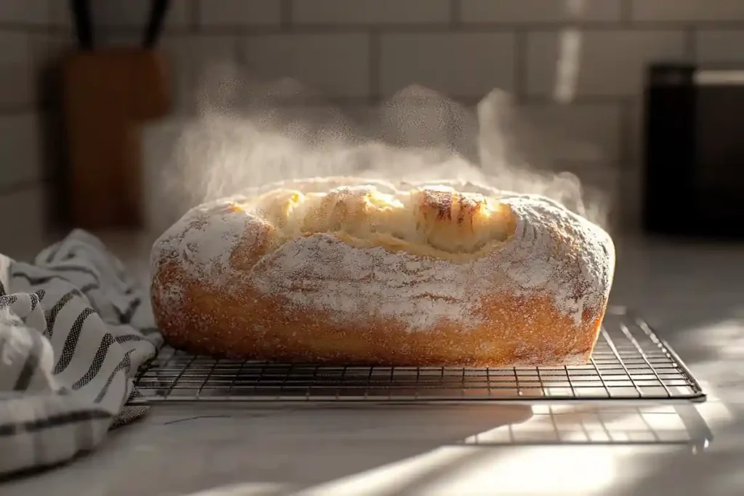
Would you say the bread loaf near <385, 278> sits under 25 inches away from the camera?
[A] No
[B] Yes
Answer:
A
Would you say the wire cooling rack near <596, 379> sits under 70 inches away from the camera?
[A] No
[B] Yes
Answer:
B
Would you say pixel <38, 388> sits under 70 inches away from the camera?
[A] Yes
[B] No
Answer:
A
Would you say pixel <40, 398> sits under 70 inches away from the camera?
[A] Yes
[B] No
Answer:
A
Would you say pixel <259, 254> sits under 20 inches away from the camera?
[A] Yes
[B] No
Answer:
B
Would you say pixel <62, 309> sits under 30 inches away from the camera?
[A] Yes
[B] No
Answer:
B
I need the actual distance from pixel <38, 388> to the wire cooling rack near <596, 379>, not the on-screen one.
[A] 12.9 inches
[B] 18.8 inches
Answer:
A
